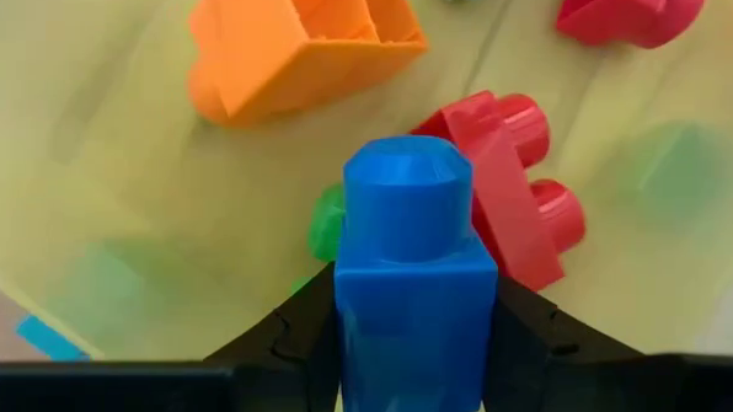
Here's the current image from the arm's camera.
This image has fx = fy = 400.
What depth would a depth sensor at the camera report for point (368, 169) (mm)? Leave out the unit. 78
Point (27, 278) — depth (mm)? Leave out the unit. 139
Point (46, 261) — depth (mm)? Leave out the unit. 139
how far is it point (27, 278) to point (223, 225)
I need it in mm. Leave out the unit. 71
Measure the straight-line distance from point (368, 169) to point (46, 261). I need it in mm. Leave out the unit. 133
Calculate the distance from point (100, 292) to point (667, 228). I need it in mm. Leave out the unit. 220
